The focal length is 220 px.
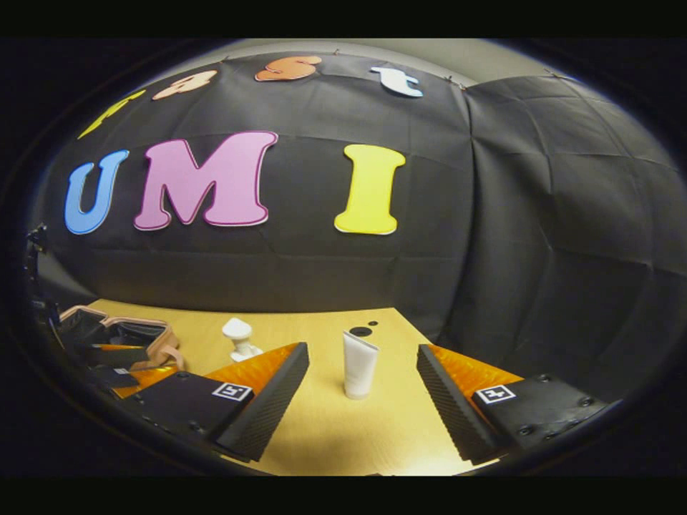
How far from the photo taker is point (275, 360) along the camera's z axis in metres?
0.11

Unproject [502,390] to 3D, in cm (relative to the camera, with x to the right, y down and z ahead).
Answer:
(6.7, 6.3, 5.3)

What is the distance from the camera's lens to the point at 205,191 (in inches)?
16.49

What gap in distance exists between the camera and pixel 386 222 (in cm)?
57.3

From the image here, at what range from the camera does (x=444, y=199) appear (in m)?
0.60

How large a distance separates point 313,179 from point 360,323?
0.44m

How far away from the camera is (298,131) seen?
17.38 inches

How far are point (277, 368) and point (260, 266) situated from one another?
464 millimetres

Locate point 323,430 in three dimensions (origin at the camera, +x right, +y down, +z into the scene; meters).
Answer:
(-0.036, 0.269, 0.200)

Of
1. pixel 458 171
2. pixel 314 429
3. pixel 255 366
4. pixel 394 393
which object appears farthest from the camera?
pixel 458 171

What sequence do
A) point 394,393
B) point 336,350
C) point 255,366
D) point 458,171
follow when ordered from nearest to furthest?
point 255,366 < point 394,393 < point 336,350 < point 458,171

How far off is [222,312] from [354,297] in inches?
15.99

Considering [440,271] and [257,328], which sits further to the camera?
[440,271]

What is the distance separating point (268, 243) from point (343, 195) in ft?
0.75

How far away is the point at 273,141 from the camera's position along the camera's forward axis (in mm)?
430

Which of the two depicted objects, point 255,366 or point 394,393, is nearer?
point 255,366

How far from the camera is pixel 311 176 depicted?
0.49 meters

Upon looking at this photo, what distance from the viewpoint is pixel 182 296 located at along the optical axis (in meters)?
0.51

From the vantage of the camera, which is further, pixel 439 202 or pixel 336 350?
pixel 439 202

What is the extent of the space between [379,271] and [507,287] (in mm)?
438

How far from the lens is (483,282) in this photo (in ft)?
2.05

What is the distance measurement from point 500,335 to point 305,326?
64.1cm

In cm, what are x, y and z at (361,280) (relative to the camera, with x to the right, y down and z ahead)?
(5.1, 7.2, 60.9)
